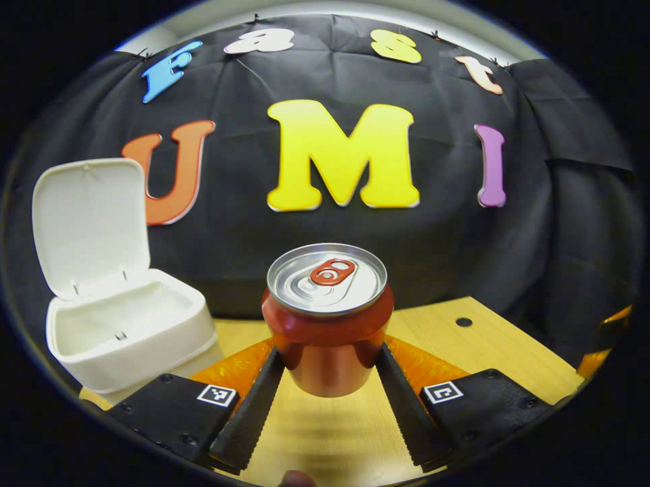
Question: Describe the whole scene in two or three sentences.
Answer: A fisheye view shows a two-fingered gripper with orange and black parts around a red drink can above a light wooden table. To the left is a small white bin with its lid open. Behind them hangs a black cloth with colorful letters spelling "Fast UMI".

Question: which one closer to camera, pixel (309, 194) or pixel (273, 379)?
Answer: Should be pixel (273, 379).

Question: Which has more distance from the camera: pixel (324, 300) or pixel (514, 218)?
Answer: Probably pixel (514, 218).

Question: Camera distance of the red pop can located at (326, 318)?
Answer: I'd estimate 0.082m.

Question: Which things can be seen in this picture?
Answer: A red drink can, gripper fingers with square black-and-white markers, an open white bin, a wooden table, and colorful letters on a black cloth.

